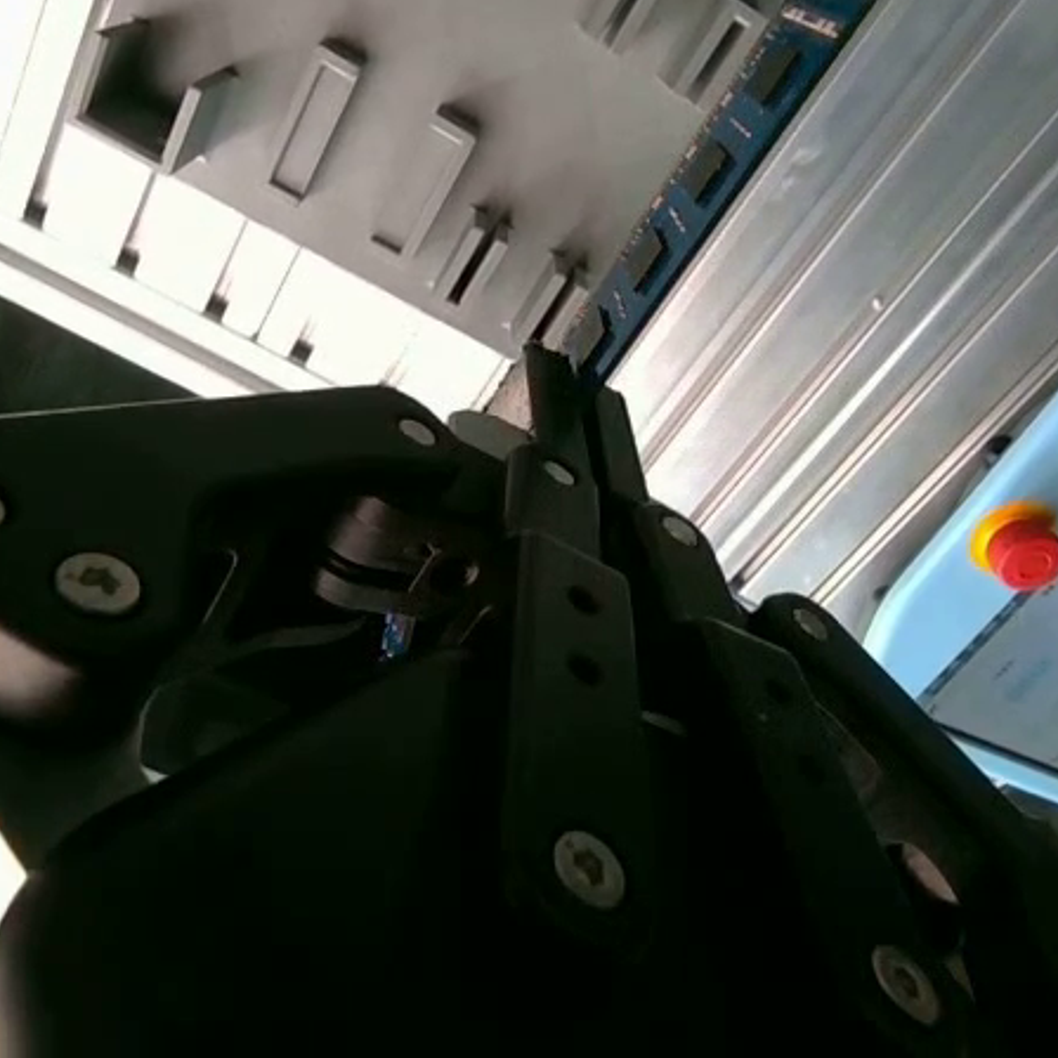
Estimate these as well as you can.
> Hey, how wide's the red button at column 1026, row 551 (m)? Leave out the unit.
0.027
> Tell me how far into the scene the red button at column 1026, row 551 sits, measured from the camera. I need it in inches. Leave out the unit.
14.9
